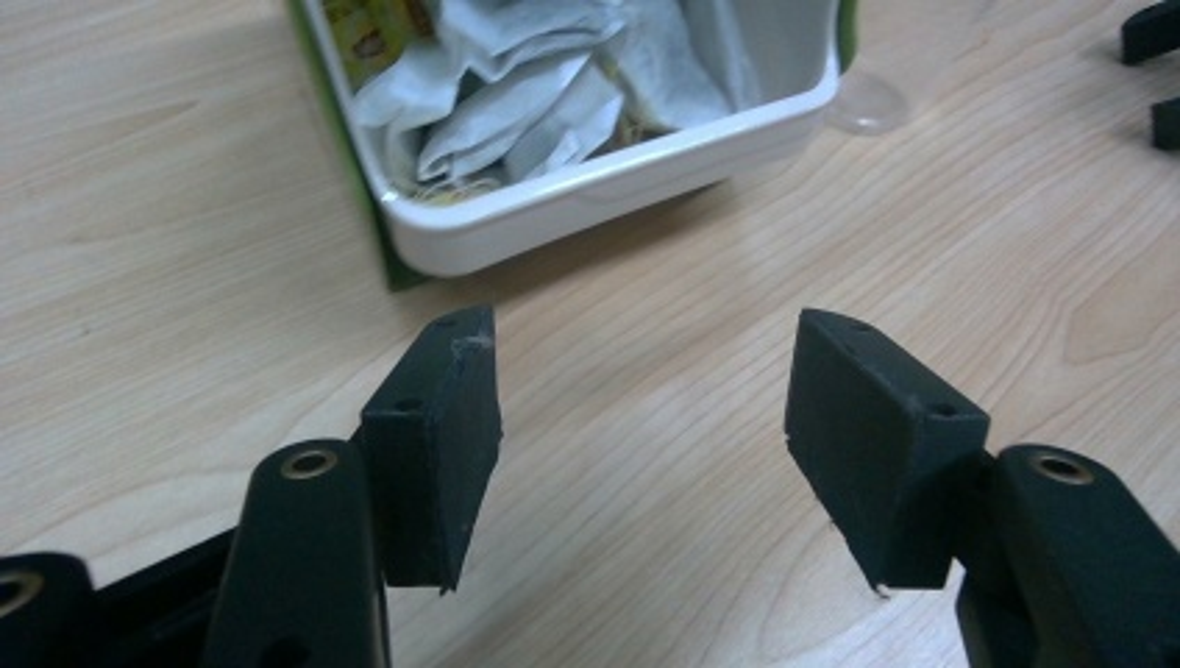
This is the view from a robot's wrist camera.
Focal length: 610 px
What is the depth value of the tea bag located at x=502, y=34? Measure in m. Digits only. 0.155
Not the length, the width: how wide is the white sachet located at x=474, y=137? Measure in m. Digits only. 0.015
Work out how long the white sachet located at x=474, y=137 is. Measure in m. Digits only. 0.052
camera to the white sachet located at x=474, y=137 distance pls
Measure in m. Digits only. 0.169
